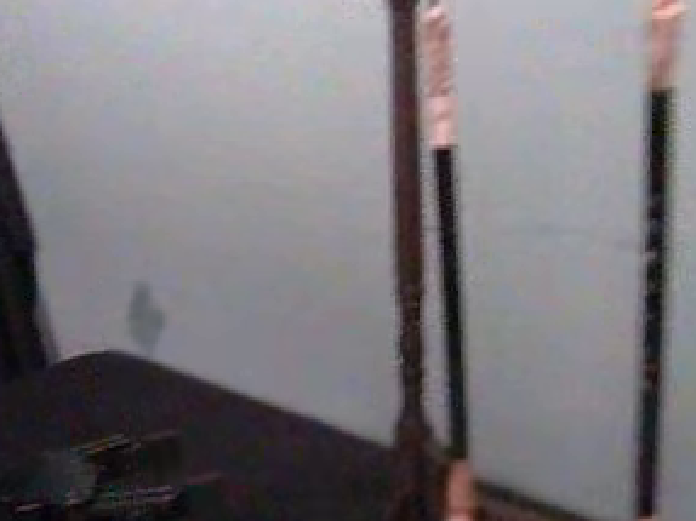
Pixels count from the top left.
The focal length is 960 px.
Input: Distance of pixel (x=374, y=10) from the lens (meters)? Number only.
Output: 0.610
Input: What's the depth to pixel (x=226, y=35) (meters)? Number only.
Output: 0.704
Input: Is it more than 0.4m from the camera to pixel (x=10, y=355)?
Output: yes
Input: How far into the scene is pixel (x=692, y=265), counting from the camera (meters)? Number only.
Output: 0.522
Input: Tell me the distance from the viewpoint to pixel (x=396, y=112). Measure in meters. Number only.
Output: 0.402
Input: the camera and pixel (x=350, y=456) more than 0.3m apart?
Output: yes
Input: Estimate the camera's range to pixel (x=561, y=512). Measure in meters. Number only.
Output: 0.612
